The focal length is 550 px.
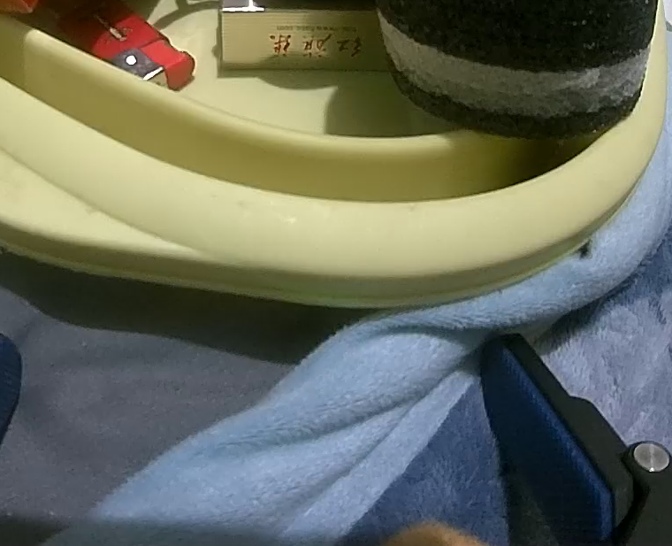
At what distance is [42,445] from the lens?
93 millimetres

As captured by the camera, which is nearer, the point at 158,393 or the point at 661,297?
the point at 158,393

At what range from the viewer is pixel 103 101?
10.2 cm

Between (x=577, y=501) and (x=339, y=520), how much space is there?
41 mm

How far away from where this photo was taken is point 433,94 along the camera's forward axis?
0.332ft

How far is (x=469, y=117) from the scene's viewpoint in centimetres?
10.2

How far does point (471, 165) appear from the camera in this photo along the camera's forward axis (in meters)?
0.107

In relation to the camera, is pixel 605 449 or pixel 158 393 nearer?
pixel 605 449

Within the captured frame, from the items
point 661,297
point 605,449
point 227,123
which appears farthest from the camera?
point 661,297

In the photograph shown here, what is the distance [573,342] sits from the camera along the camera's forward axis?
0.122m

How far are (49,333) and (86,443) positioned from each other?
2.6cm

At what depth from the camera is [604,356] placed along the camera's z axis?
0.117m

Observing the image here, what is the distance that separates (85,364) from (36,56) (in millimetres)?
70

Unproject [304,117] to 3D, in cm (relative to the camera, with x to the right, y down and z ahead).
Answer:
(-0.8, -4.1, 14.1)

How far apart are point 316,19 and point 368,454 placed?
4.19 inches

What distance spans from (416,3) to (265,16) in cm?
5.9

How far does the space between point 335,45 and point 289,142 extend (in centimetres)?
5.8

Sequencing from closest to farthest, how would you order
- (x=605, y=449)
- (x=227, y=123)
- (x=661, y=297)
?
(x=605, y=449)
(x=227, y=123)
(x=661, y=297)

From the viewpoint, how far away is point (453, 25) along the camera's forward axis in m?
0.085

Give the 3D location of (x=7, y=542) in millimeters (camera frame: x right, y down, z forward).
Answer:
(-59, 55, 81)

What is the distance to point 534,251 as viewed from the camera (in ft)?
0.306

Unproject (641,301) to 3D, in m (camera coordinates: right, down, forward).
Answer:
(0.081, 0.010, 0.128)
